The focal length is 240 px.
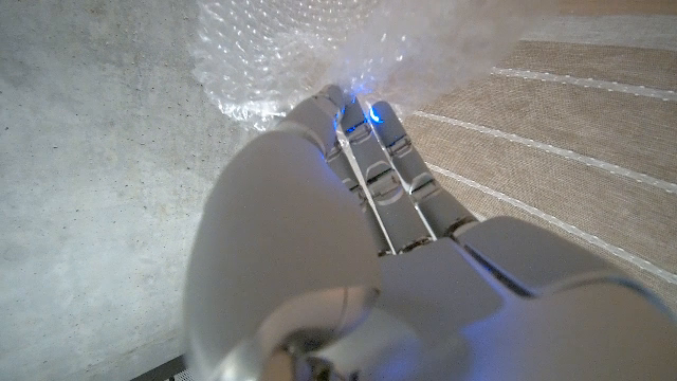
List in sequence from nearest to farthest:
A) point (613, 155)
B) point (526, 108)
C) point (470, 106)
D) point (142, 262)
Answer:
point (613, 155)
point (526, 108)
point (470, 106)
point (142, 262)

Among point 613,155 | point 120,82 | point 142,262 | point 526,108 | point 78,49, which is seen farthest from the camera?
point 142,262

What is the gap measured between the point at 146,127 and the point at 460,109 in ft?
3.289

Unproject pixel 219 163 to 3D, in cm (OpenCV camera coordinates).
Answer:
(-50.8, -13.7, 105.0)

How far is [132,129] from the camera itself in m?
0.812

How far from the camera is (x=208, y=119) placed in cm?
95.6

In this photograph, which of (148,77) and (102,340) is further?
(102,340)

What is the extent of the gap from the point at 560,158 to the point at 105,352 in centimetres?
170.9

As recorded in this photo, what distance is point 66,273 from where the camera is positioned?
2.792ft

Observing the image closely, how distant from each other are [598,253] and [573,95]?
0.257 m

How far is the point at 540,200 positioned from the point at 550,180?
0.038 metres

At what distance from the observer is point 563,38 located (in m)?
0.420

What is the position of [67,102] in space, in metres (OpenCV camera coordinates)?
(-0.774, -0.253, 0.685)

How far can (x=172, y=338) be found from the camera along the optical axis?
4.102ft

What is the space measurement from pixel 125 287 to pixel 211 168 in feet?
1.912

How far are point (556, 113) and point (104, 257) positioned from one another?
4.676 feet

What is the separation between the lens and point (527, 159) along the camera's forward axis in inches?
18.43

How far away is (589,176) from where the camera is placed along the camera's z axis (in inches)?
16.11

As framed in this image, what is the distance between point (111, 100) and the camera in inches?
29.39

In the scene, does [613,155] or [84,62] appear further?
[84,62]

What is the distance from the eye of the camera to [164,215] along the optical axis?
0.992 meters

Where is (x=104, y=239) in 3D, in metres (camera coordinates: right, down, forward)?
(-0.863, 0.148, 0.886)

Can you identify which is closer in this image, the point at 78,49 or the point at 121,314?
the point at 78,49
